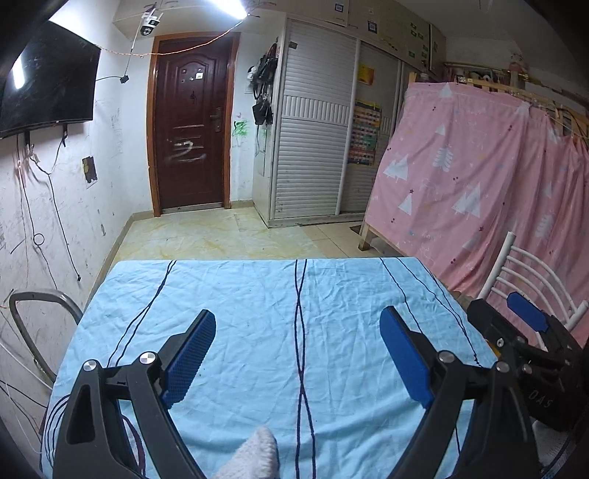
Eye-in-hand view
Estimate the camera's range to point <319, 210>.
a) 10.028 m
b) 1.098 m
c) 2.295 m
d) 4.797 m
c)
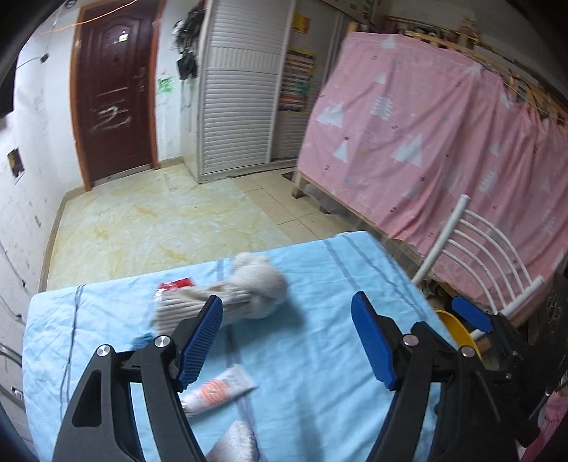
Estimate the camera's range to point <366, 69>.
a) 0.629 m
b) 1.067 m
b)
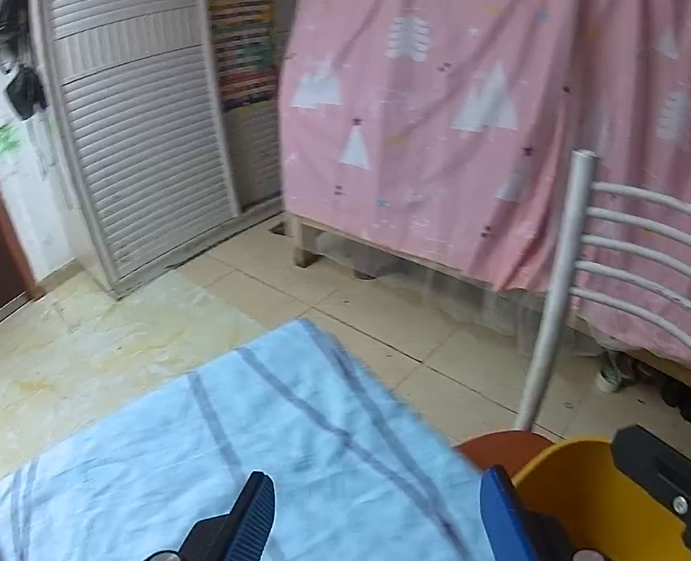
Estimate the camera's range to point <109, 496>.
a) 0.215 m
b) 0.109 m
a)
